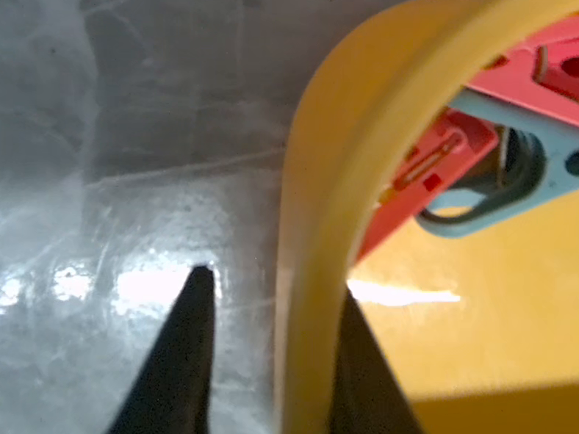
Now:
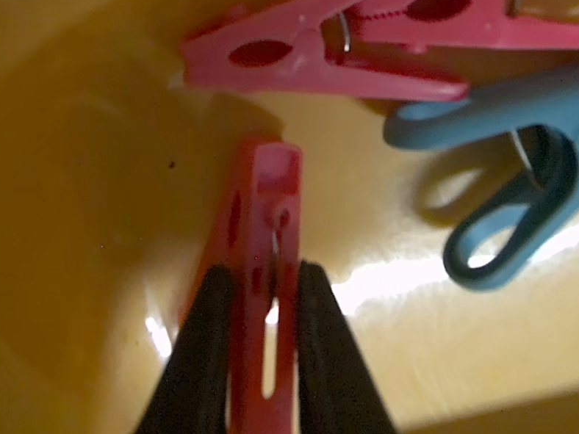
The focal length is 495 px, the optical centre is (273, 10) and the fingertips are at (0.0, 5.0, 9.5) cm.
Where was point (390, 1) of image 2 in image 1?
[556, 52]
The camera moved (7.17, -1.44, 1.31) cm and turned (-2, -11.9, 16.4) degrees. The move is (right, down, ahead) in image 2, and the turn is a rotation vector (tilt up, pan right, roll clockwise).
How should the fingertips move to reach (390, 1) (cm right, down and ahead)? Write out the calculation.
In image 1: (556, 52)
Lens distortion: small
Without the rotation = (556, 52) rotated by (2, 11.9, -16.4) degrees = (710, -71)
Shift in x = 710 - 390 = 320 px
Pixels from centre = 710 - 273 = 437 px
Depth = (focal length * move right - pixels from centre * move ahead) / shift = (495 * 7.17 - 437 * 1.31) / 320 = (3549.15 - 572.47) / 320 = 2976.68 / 320 = 9.3 cm
Right of the camera = (x - centre x) * depth / focal length = (390 - 273) * 9.3 / 495 = 2.2 cm
Down from the camera = (y - centre y) * depth / focal length = (1 - 10) * 9.3 / 495 = -0.2 cm
From the fingertips = (right, down, depth) - fingertips = (2.2, -0.2, 9.3) - (0.0, 5.0, 9.5) = (2.2, -5.2, -0.2) cm
Between the fingers? no
